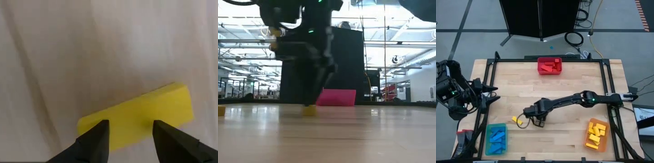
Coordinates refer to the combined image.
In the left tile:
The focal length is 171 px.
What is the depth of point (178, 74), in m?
0.12
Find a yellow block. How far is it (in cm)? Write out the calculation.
Location: (128, 138)
Edge pixels: (128, 100), (143, 138)
Apparent size = √((143 − 128)² + (138 − 100)²) = 41 px
Real size ≈ 2.9 cm
Depth = focal length × real size / apparent size = 171 × 2.9 / 41 = 12.1 cm
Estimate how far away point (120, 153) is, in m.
0.13
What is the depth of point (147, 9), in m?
0.10
